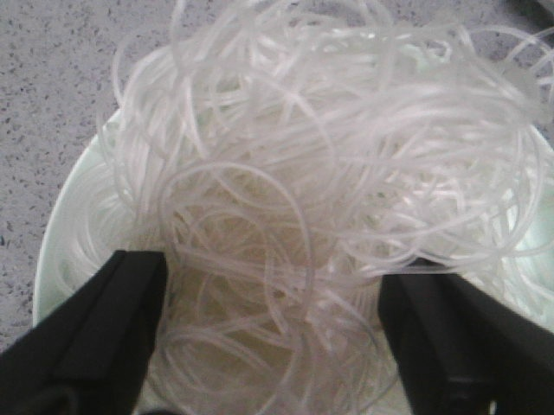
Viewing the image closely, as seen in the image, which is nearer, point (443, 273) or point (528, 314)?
point (443, 273)

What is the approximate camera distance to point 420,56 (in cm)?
13.7

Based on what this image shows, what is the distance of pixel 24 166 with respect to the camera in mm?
177

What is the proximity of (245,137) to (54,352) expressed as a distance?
2.84 inches

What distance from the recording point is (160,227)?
0.410ft

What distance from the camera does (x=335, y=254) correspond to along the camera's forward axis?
0.115 m

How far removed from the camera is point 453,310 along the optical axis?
0.090 meters

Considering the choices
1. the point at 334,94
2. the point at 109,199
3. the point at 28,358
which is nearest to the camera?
the point at 28,358

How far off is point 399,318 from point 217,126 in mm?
73

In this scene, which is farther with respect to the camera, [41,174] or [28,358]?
[41,174]

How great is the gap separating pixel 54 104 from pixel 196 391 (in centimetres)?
13.5

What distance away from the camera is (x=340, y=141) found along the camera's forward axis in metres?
0.118

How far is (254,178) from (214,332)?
0.145 feet

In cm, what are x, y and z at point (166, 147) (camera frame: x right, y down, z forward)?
(-3.3, -1.2, 12.8)

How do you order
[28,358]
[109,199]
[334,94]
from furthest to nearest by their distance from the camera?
1. [109,199]
2. [334,94]
3. [28,358]

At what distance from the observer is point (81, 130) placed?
0.181 m

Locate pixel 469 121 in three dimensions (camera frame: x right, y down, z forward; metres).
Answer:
(0.054, -0.019, 0.120)

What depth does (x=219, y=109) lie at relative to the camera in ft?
0.421

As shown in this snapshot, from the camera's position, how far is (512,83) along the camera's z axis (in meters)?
0.136

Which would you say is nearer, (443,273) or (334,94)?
(443,273)

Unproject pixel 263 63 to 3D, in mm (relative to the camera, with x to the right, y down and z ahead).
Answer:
(-4, -39, 132)
